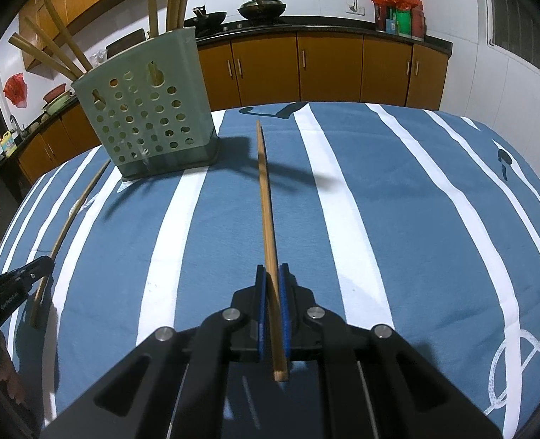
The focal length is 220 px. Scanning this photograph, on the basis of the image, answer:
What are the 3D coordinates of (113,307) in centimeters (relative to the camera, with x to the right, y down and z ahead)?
(-11.9, 6.7, 12.4)

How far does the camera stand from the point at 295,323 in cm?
7.2

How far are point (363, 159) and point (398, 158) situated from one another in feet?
0.152

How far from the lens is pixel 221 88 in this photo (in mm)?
1165

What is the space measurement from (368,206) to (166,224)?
0.171m

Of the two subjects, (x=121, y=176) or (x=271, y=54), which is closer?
(x=121, y=176)

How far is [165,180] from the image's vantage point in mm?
215

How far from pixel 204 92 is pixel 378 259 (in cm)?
22.4

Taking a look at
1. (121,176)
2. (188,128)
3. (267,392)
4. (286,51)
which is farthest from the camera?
(286,51)

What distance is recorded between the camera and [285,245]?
5.89 inches

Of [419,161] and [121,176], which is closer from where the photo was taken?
[419,161]

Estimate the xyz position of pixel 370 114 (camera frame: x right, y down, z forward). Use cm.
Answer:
(15.5, -16.1, 28.2)

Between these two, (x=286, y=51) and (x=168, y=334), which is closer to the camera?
(x=168, y=334)

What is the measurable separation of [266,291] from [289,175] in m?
0.122

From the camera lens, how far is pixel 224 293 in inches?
5.13

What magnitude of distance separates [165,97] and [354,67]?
139.9 centimetres

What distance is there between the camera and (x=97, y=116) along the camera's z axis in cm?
15.5

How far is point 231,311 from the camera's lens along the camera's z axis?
0.251ft

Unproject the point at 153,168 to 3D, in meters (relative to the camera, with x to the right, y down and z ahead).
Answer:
(-0.135, -0.059, 0.221)

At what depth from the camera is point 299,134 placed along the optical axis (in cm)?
24.8

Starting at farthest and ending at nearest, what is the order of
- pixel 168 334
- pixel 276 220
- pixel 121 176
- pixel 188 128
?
pixel 121 176, pixel 188 128, pixel 276 220, pixel 168 334

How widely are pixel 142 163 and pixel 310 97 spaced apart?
133.4 centimetres

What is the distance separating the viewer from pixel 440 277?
0.116 metres
